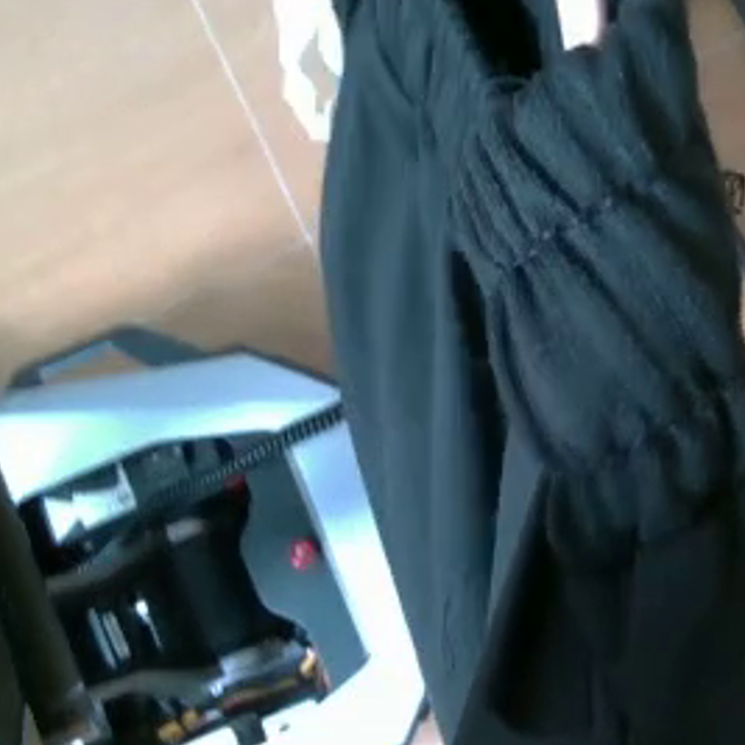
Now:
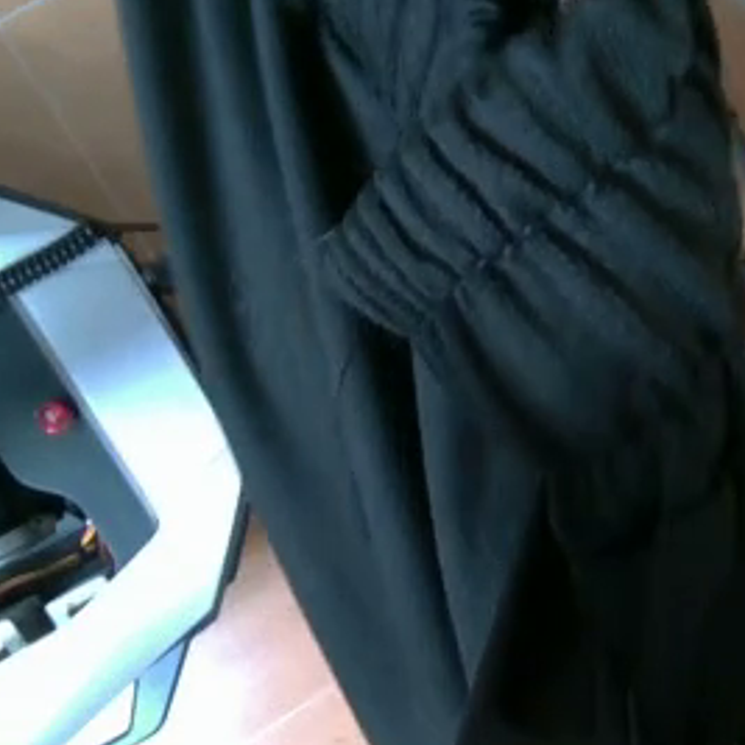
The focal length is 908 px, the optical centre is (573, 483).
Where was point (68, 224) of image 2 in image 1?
[336, 394]
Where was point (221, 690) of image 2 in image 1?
out of view
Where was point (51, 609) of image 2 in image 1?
[266, 724]
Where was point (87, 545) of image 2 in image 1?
[306, 672]
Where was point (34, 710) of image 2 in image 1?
out of view
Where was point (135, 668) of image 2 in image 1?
out of view
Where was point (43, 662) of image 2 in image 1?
out of view
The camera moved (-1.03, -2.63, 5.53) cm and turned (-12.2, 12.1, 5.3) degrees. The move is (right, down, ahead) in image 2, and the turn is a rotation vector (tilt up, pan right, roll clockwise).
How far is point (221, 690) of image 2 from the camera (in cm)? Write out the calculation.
Same point in image 1: out of view, so can't triangulate
Depth ≈ 113.0 cm
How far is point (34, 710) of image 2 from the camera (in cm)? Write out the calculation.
Same point in image 1: out of view, so can't triangulate
Depth ≈ 85.1 cm
